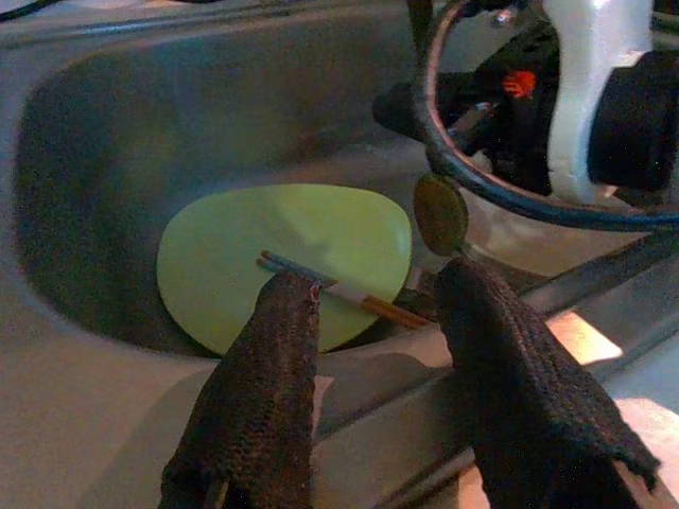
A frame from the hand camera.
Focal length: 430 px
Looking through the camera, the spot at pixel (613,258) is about 144 mm away.
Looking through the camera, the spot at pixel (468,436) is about 83 mm away.
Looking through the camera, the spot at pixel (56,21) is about 340 mm away.
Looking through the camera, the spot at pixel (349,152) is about 479 mm away.
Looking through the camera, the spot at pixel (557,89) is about 148 mm away.
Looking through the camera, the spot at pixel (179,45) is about 342 mm away.
